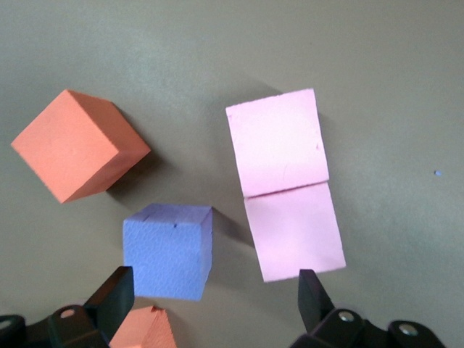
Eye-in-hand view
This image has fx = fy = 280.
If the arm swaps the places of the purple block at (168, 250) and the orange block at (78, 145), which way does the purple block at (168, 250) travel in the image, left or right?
Left
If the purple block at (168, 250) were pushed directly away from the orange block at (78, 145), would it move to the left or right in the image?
Right
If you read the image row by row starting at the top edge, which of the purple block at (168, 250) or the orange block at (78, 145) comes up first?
The orange block
